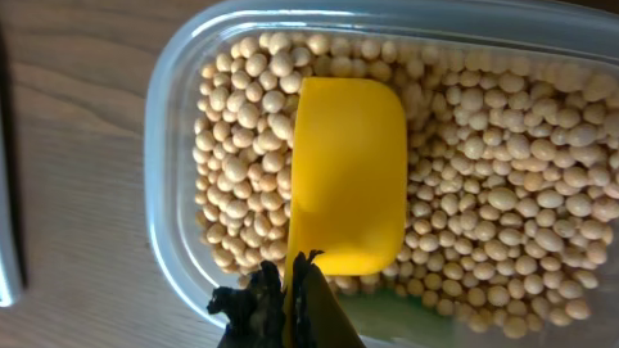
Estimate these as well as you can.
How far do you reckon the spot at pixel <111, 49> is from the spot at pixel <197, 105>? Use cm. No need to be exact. 10 centimeters
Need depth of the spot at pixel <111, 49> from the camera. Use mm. 208 millimeters
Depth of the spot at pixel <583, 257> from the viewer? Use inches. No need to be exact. 5 inches
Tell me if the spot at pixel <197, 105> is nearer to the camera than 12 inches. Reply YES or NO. YES
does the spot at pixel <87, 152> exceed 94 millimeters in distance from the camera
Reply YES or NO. YES
